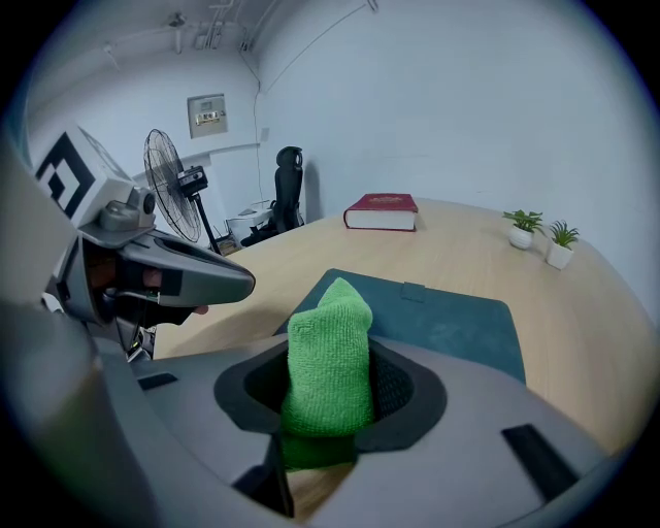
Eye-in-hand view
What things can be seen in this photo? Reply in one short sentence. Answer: A gripper holding a green cloth, a second gripper, a wooden table with a flat dark teal item, a red book and two potted plants, and a fan and a black chair behind.
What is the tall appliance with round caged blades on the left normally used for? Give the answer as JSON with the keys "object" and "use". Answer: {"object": "fan", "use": "moving air to cool people or a room"}
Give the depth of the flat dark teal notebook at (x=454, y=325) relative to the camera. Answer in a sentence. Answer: The range from the camera to the flat dark teal notebook at (x=454, y=325) is 4.3 inches.
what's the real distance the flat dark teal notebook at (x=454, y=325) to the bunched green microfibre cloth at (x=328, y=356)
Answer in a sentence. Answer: Taking depth into account, the flat dark teal notebook at (x=454, y=325) and the bunched green microfibre cloth at (x=328, y=356) are 4.5 inches apart.
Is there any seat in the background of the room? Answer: Yes, a black chair.
